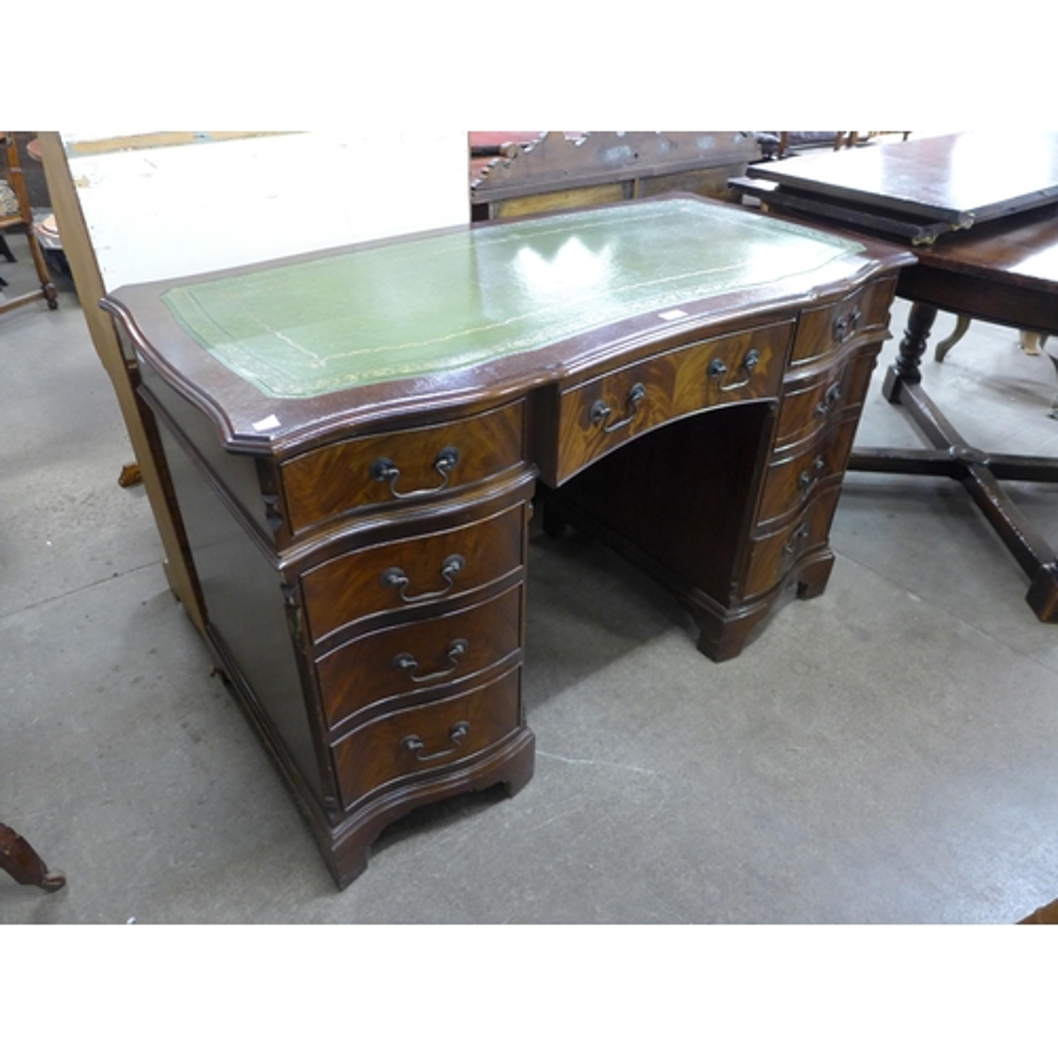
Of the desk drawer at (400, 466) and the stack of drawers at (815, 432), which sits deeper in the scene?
The stack of drawers.
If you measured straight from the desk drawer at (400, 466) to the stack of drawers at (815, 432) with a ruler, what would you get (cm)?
90 centimeters.
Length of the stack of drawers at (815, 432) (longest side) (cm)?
56 centimeters.
